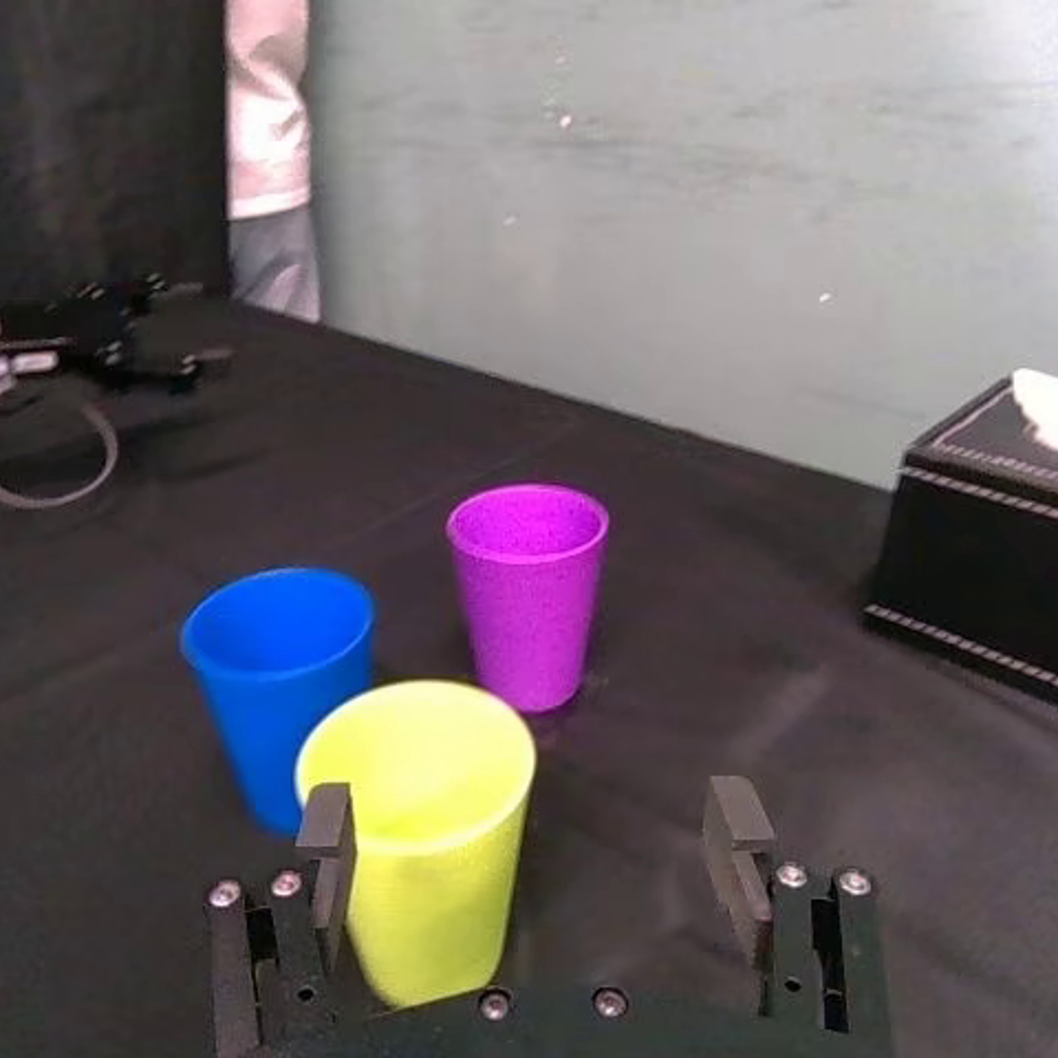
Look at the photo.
Pick the nearer of the yellow-green cup near 435,754 and the black tissue box. The yellow-green cup.
How far from the camera would you say the purple cup near 514,530 is? About 391 mm.
Would a 30 mm slot accommodate the purple cup near 514,530 widthwise? No.
Work out how long the purple cup near 514,530 is. About 99 mm.
